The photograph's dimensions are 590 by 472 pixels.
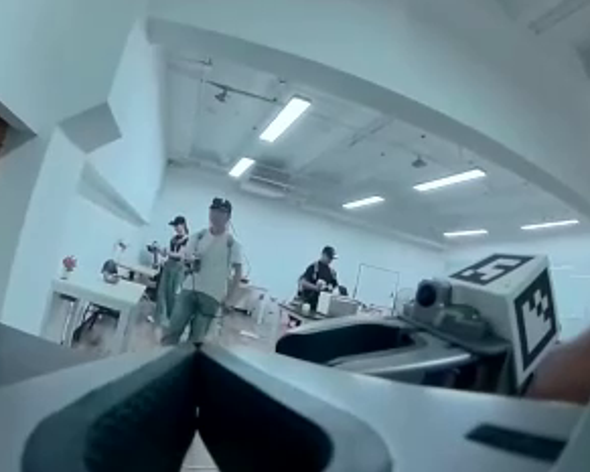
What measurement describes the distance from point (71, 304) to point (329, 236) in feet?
12.862

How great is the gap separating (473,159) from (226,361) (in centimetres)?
476.0

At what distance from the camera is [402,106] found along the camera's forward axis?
5.210 feet

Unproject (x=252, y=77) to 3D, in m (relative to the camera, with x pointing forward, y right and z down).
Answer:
(2.898, -0.364, -1.620)

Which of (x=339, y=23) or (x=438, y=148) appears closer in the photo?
(x=339, y=23)

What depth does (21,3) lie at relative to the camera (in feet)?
1.423

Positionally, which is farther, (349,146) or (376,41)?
(349,146)

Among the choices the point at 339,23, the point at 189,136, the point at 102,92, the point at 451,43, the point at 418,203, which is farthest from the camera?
the point at 418,203

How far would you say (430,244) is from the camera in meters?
5.716

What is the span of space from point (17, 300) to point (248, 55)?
146.3 centimetres

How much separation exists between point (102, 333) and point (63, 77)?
2849 millimetres

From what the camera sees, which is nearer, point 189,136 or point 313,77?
point 313,77

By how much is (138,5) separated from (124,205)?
2216 mm

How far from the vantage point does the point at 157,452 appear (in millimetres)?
79

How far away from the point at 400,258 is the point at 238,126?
347.8 cm

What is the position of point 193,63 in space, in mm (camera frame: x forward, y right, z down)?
(2627, -923, -1721)

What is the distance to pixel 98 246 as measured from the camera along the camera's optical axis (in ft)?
8.458

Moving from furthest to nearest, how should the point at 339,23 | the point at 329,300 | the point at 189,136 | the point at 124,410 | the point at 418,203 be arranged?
the point at 418,203 → the point at 189,136 → the point at 329,300 → the point at 339,23 → the point at 124,410

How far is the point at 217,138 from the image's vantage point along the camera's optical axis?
14.229 ft

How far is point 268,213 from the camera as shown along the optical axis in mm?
4777

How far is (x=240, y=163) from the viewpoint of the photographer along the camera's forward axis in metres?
4.578

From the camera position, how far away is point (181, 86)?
3026 millimetres

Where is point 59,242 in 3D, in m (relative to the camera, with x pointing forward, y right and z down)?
(1.090, -1.018, 0.059)
